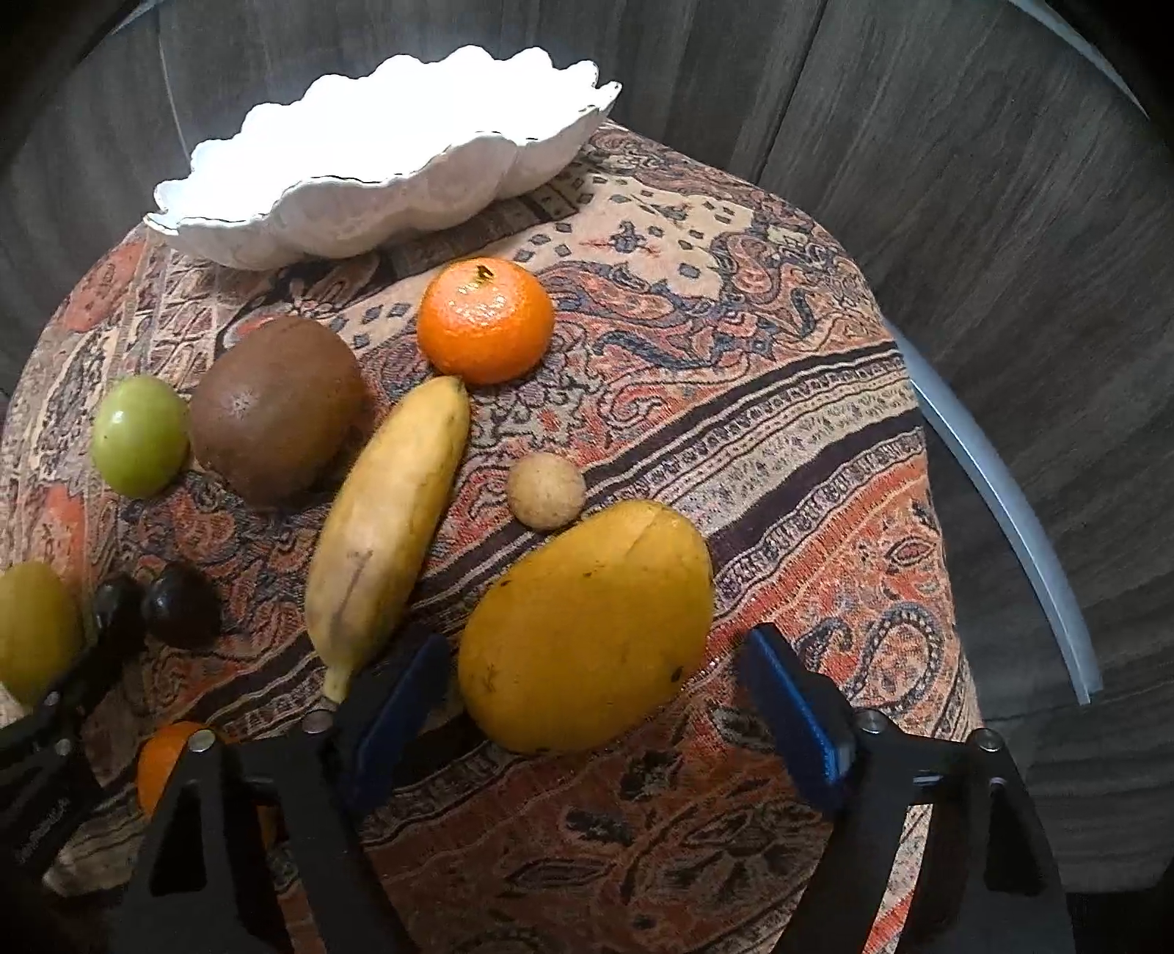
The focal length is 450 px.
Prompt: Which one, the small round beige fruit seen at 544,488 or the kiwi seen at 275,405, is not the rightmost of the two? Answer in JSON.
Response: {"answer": "the kiwi"}

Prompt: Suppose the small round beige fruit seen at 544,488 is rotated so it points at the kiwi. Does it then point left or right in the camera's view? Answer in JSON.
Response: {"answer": "left"}

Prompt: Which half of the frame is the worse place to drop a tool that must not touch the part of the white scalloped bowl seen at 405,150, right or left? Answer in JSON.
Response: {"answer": "left"}

